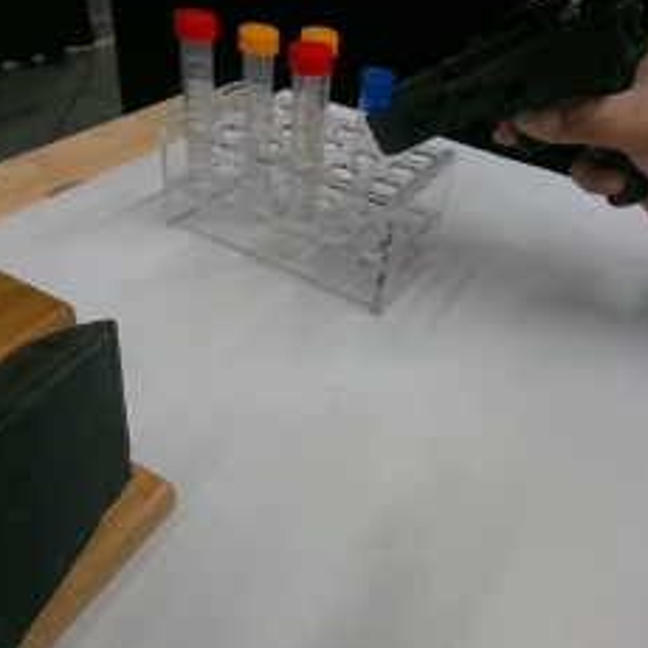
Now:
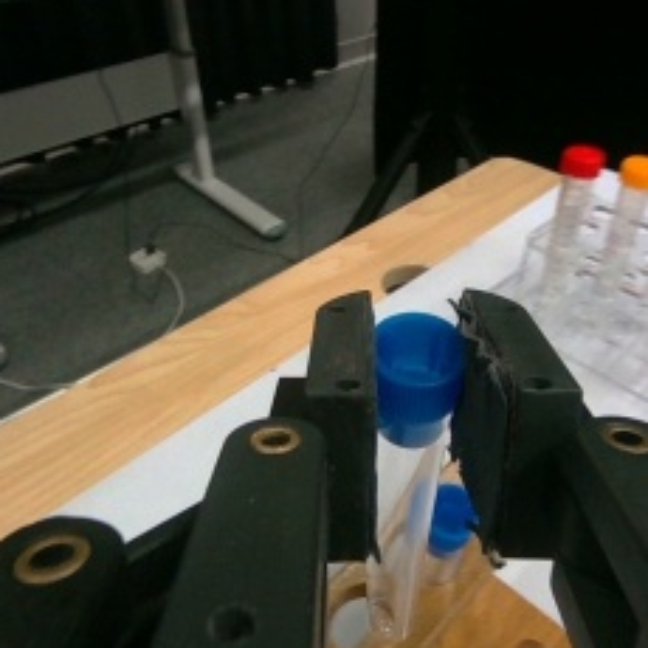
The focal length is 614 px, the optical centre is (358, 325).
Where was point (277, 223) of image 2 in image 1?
hidden
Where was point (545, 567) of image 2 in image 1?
[162, 430]
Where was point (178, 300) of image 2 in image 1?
out of view
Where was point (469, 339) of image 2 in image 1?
on the gripper
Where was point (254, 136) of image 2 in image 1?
out of view
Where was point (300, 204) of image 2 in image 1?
hidden
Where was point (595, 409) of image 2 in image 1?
[248, 287]
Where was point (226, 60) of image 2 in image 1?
out of view
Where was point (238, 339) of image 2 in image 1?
out of view
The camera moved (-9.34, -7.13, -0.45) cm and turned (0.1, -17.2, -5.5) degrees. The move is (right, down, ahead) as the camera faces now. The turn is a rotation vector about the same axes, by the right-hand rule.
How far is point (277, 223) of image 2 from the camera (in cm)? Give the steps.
Match in image 1: hidden, so can't triangulate
Estimated depth ≈ 162.4 cm
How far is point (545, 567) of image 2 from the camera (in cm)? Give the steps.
Match in image 1: (162, 430)
Lens distortion: small
Corrected for the turn = (162, 430) rotated by (-0.1, 17.2, 5.5) degrees = (344, 416)
Parallax in x = 344 − 545 = -201 px
Pixels from centre = 344 − 358 = -14 px
Depth = (focal length × move right − pixels from centre × move ahead) ÷ parallax = (614 × (-9.34) − (-14) × (-0.45)) ÷ (-201) = (-5734.76 − 6.3) ÷ (-201) = -5741.06 ÷ (-201) = 28.6 cm
